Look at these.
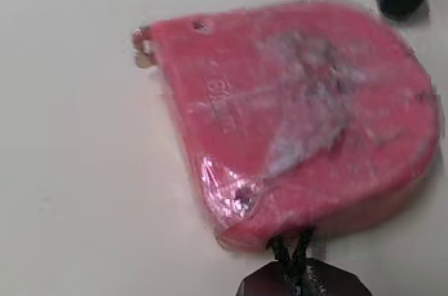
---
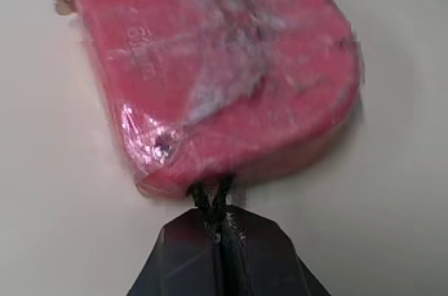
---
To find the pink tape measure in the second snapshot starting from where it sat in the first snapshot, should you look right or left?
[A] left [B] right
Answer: A
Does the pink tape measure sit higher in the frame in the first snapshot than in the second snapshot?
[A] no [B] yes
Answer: A
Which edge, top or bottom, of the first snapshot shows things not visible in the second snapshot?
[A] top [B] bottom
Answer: A
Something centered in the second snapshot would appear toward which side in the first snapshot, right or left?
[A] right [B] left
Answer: A
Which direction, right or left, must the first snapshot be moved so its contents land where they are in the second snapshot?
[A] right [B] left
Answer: B
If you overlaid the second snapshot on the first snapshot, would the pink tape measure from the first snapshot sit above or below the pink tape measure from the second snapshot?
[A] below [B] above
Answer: A
